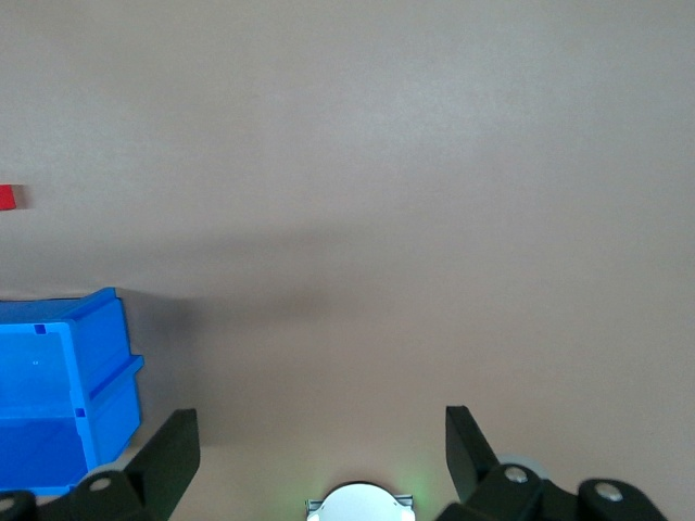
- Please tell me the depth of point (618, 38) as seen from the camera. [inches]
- 21.6 in
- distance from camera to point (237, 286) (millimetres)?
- 648 mm
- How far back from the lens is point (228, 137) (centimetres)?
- 59.6 cm
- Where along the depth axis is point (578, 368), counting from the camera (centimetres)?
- 66.3 cm
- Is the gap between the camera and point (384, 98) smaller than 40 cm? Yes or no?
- no
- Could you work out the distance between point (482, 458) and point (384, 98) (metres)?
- 0.540 m
